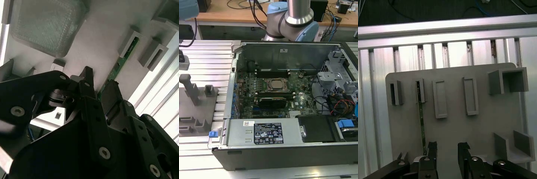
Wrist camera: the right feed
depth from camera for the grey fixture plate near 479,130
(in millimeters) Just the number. 232
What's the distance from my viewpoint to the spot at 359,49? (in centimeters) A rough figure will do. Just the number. 23
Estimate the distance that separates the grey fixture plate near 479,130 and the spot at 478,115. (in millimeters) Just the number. 24
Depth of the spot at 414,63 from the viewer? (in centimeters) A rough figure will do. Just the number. 24
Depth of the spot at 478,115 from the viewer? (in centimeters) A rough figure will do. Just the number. 23
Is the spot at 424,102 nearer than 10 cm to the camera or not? No
